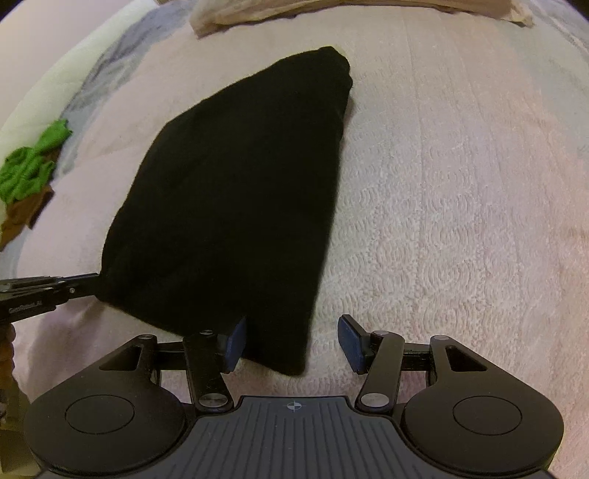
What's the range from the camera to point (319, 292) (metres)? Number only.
0.160

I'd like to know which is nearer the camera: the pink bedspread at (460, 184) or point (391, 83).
pink bedspread at (460, 184)

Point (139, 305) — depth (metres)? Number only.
0.166

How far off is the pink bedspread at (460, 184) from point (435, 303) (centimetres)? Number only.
8.4

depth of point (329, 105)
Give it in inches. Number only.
7.5

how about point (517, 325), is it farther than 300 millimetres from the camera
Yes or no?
No

